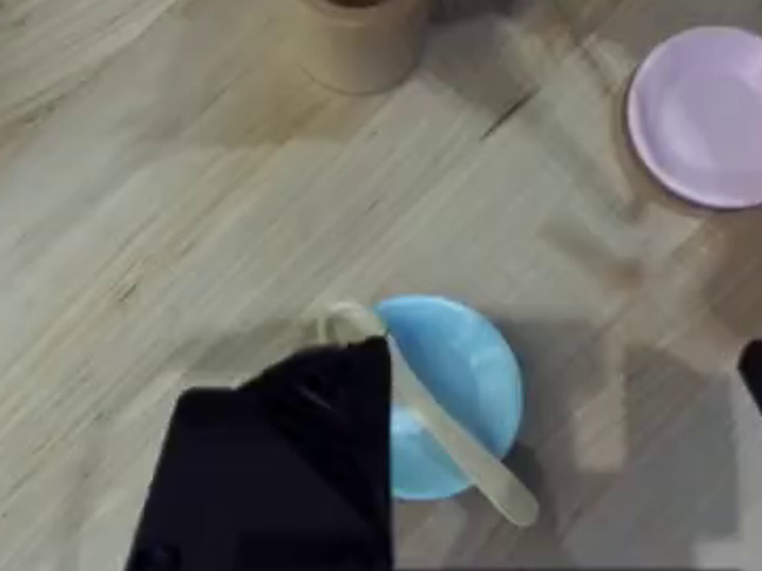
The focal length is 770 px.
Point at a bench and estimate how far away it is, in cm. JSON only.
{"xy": [39, 336], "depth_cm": 31.1}
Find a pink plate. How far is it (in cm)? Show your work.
Pixel: (720, 117)
Edge pixels: (722, 26), (722, 209)
Size in pixels = 209 − 26 = 183 px
Real size ≈ 8.0 cm
Distance = focal length × real size ÷ size in pixels = 770 × 8.0 ÷ 183 = 33.7 cm
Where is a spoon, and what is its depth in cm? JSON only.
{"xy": [451, 440], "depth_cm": 28.9}
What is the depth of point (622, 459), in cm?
30.8
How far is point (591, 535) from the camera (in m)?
0.30
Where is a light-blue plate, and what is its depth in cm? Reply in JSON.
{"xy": [468, 361], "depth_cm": 30.6}
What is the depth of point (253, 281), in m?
0.32
